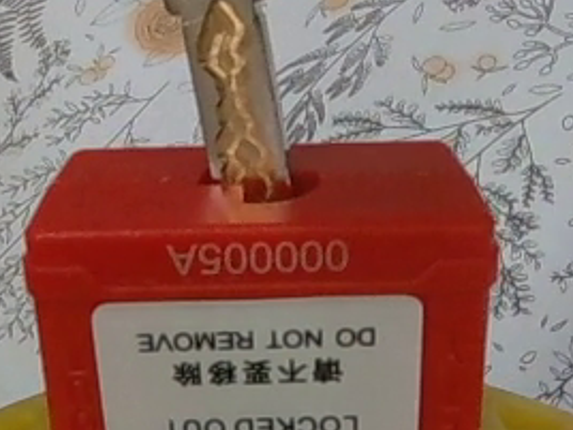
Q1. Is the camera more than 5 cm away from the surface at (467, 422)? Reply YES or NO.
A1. YES

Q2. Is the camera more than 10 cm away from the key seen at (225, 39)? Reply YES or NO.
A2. NO

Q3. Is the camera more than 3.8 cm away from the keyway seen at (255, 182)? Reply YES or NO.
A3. YES

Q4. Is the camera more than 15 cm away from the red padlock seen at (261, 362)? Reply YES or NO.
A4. NO

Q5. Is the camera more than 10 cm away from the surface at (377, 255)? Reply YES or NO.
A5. NO

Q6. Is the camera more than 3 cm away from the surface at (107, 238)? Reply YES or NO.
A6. YES

